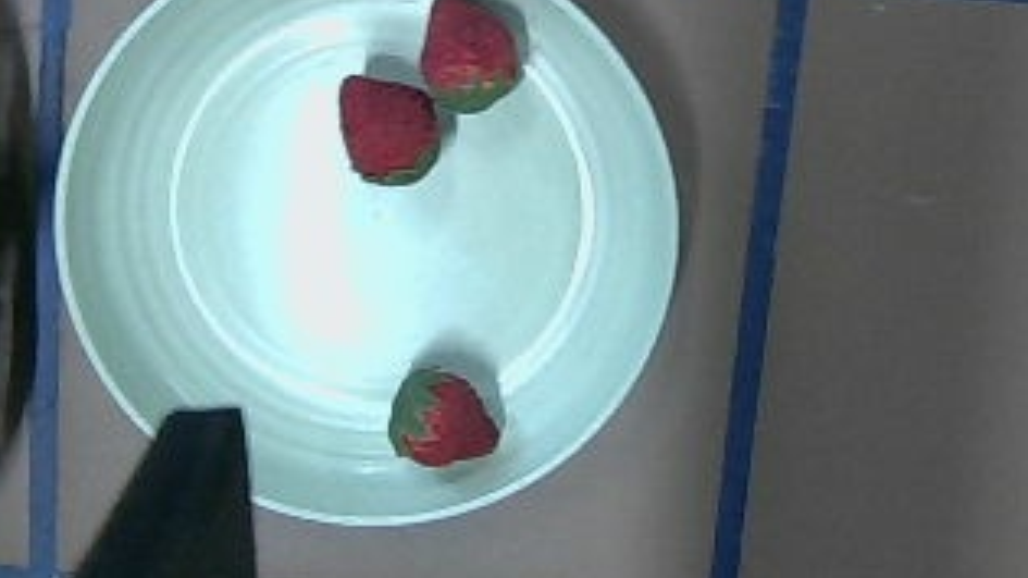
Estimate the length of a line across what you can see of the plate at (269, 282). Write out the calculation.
True span ≈ 19.5 cm
Edges: (108, 53), (630, 388)
Span in the image = sqrt((630 - 108)^2 + (388 - 53)^2) = 620 px
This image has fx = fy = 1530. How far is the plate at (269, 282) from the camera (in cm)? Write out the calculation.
Distance = focal length * true span / span in the image = 1530 * 19.5 / 620 = 48.1 cm
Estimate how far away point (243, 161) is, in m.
0.49
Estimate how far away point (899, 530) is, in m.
0.53
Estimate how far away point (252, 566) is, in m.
0.15
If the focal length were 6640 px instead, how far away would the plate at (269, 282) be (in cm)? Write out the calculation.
Distance = focal length * true span / span in the image = 6640 * 19.5 / 620 = 208.8 cm
